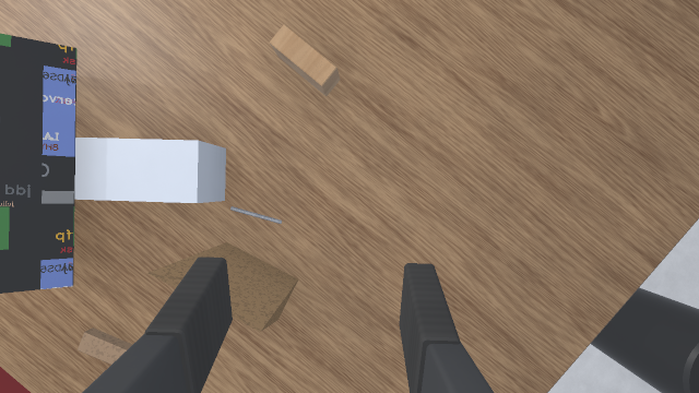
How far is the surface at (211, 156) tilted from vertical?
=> 0 degrees
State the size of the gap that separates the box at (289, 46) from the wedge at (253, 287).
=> 0.159 m
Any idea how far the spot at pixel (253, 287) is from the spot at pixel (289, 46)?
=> 0.191 m
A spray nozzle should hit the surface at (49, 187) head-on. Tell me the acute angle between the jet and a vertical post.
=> 39 degrees
